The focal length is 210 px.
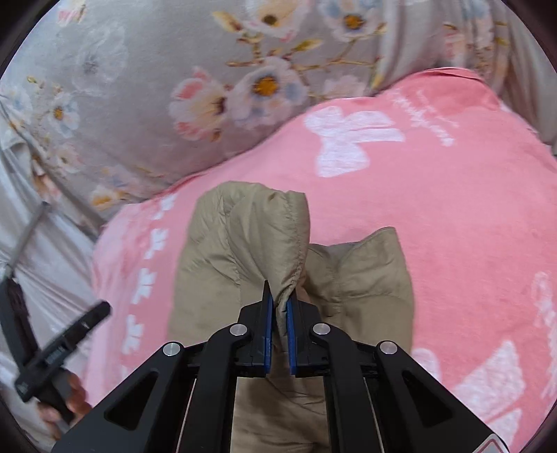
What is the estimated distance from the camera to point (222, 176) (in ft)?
1.98

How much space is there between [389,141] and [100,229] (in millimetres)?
1090

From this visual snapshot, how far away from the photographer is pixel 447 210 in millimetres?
257

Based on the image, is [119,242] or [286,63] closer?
[286,63]

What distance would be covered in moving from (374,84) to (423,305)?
0.59 metres

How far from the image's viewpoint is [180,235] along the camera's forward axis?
0.56 meters

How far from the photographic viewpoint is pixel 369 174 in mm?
366

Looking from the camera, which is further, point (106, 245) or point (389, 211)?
point (106, 245)

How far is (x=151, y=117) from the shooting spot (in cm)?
44.1

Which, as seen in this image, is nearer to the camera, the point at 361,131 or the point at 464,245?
the point at 464,245

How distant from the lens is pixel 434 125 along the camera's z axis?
35.2 cm

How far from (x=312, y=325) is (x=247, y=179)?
0.49m

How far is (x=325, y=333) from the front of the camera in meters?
0.07

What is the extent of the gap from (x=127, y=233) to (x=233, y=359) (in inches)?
31.21

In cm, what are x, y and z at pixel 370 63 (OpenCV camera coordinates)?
(25.2, -47.0, 41.8)

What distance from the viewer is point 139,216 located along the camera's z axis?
0.69 m

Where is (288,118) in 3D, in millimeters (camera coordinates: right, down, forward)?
(26, -345, 586)

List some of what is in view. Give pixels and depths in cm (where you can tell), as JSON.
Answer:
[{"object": "jacket", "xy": [275, 237]}, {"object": "pink blanket", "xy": [453, 209], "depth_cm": 25.2}]
